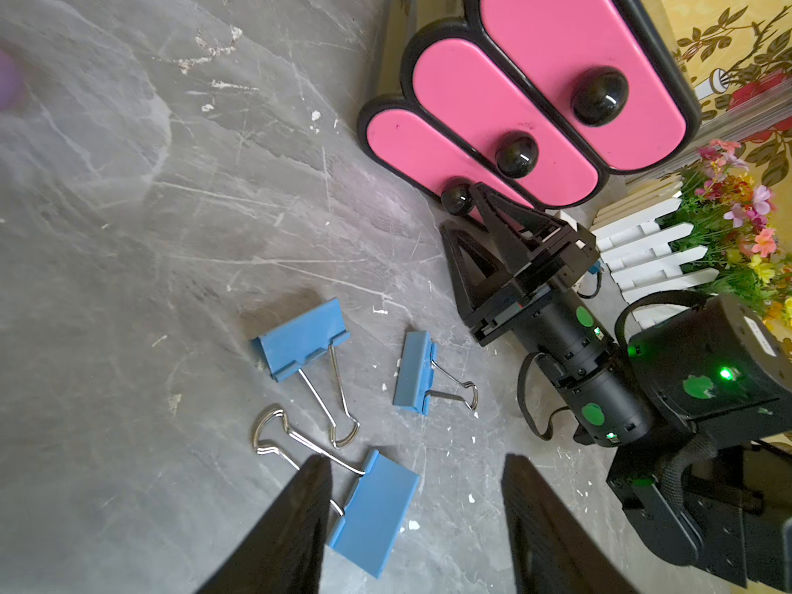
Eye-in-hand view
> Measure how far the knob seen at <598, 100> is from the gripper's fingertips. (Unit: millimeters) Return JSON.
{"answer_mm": 206}
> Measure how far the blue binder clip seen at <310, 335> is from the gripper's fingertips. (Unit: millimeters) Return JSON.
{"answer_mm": 116}
